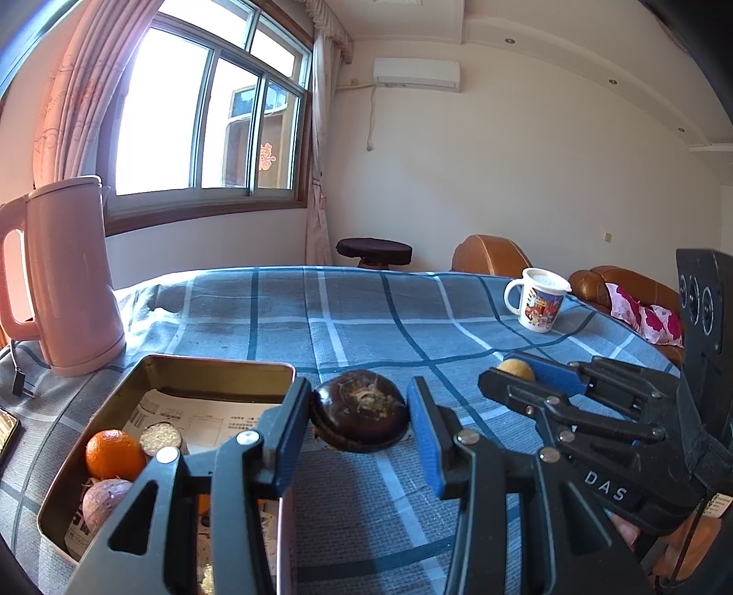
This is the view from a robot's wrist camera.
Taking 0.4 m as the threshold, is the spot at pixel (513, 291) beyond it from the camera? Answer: Yes
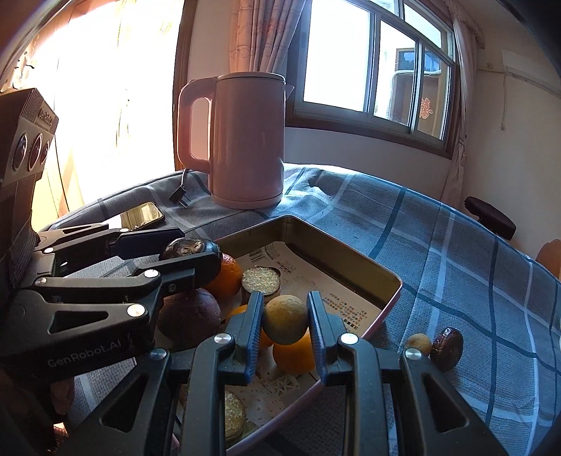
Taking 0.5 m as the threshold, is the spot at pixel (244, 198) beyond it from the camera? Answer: No
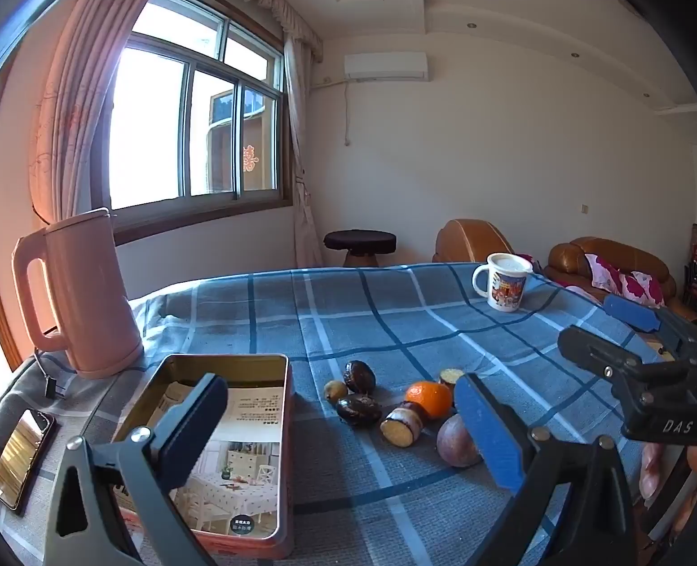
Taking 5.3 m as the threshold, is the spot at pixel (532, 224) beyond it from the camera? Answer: No
